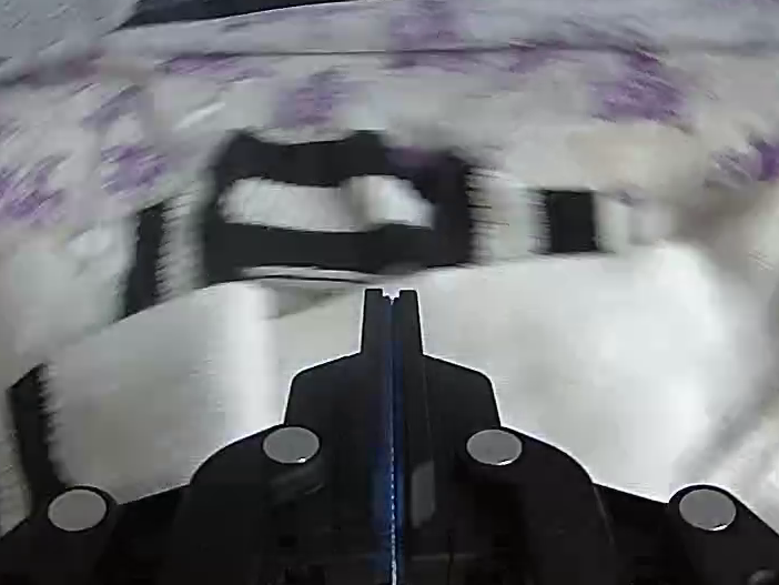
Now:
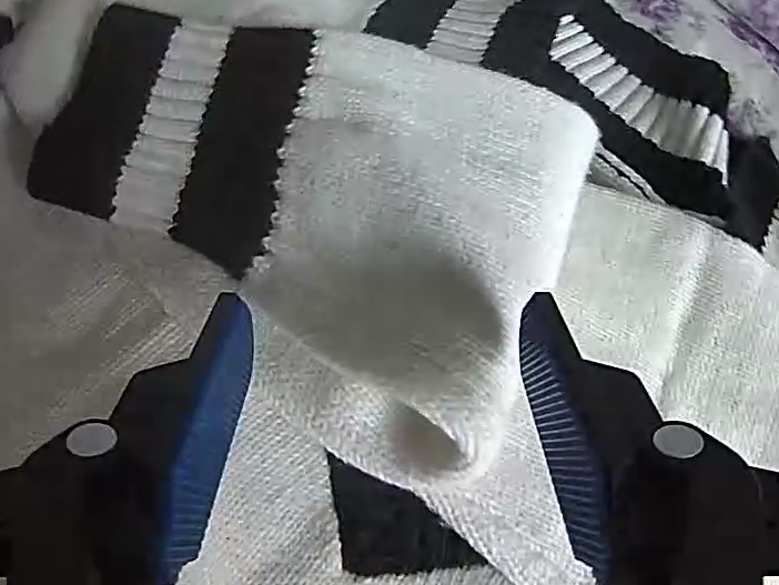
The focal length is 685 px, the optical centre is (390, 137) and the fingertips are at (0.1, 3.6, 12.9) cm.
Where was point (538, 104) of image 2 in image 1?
[187, 308]
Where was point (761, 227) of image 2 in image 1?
[464, 236]
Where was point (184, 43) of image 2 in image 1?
out of view
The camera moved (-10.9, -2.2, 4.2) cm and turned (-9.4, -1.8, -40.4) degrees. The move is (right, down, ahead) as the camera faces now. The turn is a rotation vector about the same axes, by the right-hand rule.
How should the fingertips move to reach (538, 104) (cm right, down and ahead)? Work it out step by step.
Match in image 1: (187, 308)
Lens distortion: small
Without the rotation = (187, 308) rotated by (9.4, 1.8, 40.4) degrees = (187, 40)
Disparity in x = 187 − 538 = -351 px
Pixels from centre = 187 − 390 = -203 px
Depth = (focal length × move right − pixels from centre × move ahead) ÷ disparity = (685 × (-10.9) − (-203) × 4.2) ÷ (-351) = (-7466.5 − (-852.6)) ÷ (-351) = -6613.9 ÷ (-351) = 18.8 cm
Right of the camera = (x − centre x) × depth ÷ focal length = (538 − 390) × 18.8 ÷ 685 = 4.1 cm
Down from the camera = (y − centre y) × depth ÷ focal length = (104 − 137) × 18.8 ÷ 685 = -0.9 cm
From the fingertips = (right, down, depth) − fingertips = (4.1, -0.9, 18.8) − (0.1, 3.6, 12.9) = (4.0, -4.5, 5.9) cm
Between the fingers? no
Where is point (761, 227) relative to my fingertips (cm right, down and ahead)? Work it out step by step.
Match in image 1: (464, 236)
Lens distortion: too large to triangulate
Estimated depth ≈ 21.7 cm
Right of the camera ≈ 13.2 cm
Down from the camera ≈ 3.2 cm
From the fingertips = (right, down, depth) − fingertips = (13.2, 3.2, 21.7) − (0.1, 3.6, 12.9) = (13.1, -0.4, 8.8) cm
Between the fingers? no
